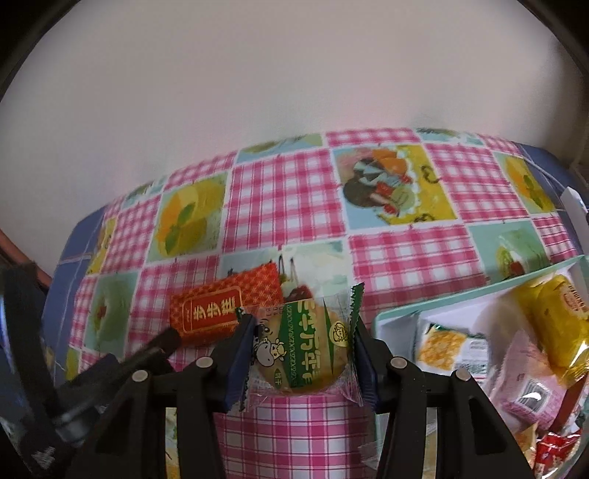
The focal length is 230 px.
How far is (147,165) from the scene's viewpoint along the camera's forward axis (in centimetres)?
30.1

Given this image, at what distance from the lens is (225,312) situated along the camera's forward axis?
17.6 cm

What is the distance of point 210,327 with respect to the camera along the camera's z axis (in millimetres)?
172

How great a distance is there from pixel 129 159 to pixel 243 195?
0.845 ft

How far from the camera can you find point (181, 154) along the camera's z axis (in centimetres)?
29.3

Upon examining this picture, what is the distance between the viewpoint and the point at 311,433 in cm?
12.6

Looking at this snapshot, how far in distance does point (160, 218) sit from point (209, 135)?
0.136 metres

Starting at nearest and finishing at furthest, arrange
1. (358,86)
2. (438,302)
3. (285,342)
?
(285,342), (438,302), (358,86)

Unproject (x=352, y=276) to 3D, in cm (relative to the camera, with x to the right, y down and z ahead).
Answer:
(4.4, 1.4, 18.1)

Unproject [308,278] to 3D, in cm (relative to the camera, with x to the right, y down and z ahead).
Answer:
(0.9, 1.5, 18.8)

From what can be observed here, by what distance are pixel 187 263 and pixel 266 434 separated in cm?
18.3

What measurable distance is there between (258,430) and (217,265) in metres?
0.154

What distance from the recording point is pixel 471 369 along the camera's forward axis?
0.326ft

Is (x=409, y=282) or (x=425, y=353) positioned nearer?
(x=425, y=353)

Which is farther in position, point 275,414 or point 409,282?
point 409,282

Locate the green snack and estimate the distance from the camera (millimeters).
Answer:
[302, 350], 91 millimeters

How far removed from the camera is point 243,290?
18.5 cm

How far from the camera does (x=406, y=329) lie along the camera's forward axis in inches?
5.14
